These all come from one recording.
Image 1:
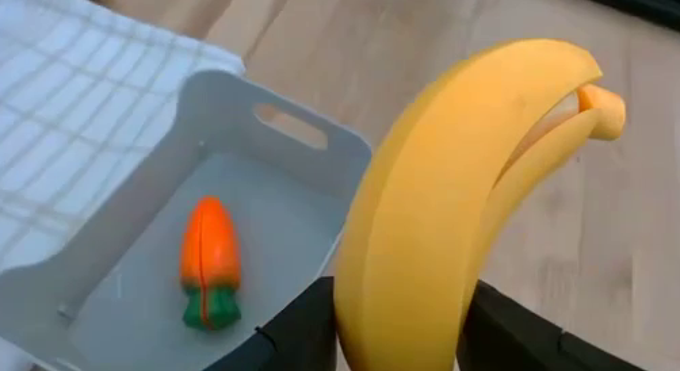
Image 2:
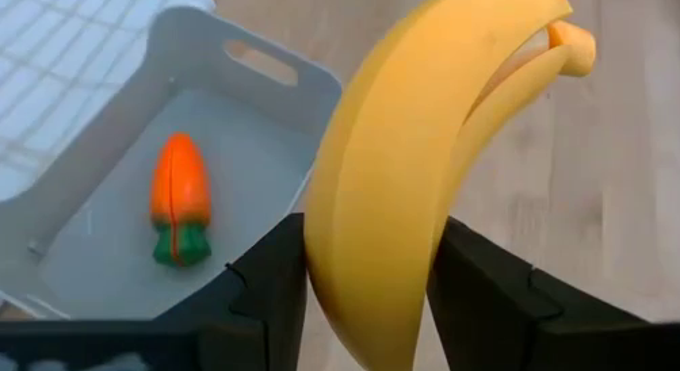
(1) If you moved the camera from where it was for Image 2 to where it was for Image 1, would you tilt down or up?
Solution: Up
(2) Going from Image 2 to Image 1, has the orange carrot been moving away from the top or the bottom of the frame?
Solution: The top
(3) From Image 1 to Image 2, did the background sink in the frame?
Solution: No
